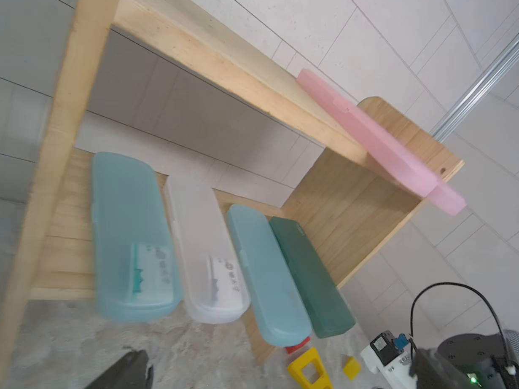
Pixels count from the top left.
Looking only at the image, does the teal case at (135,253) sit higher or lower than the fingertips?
Higher.
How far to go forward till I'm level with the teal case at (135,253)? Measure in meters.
0.16 m.
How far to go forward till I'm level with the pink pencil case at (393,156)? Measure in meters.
0.18 m.
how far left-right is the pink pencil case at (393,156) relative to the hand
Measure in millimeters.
Right: 98 mm.
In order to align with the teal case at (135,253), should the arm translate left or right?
Left.
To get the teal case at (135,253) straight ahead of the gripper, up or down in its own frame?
Down.
